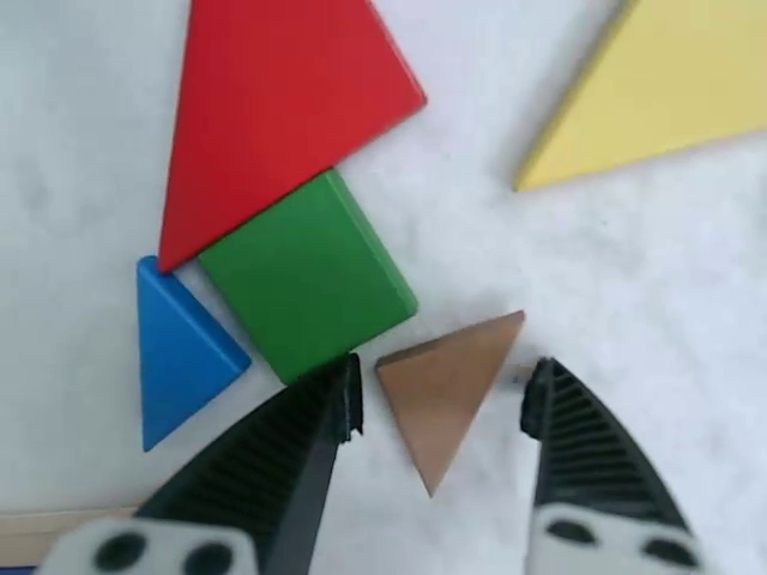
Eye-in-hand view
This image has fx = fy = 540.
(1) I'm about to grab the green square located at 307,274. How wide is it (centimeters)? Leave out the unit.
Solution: 3.8
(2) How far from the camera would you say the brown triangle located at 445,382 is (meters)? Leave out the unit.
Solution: 0.124
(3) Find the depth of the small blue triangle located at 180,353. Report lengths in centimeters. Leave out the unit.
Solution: 13.0
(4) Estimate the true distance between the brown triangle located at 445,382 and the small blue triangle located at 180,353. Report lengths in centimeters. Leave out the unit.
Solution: 6.3
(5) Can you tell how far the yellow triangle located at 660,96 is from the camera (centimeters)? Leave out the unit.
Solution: 10.3
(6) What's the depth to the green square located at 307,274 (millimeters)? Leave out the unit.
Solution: 122
